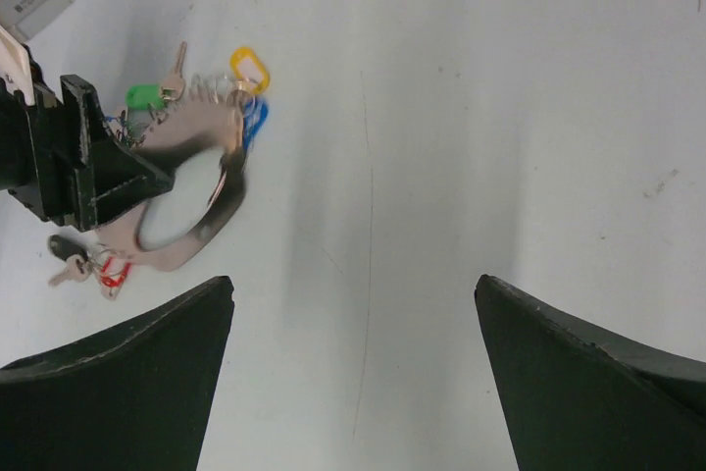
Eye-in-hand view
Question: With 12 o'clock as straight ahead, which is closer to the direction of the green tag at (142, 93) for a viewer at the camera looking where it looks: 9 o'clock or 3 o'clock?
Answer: 9 o'clock

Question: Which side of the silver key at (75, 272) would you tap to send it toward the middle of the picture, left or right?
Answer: Left

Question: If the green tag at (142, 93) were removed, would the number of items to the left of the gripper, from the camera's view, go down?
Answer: Yes

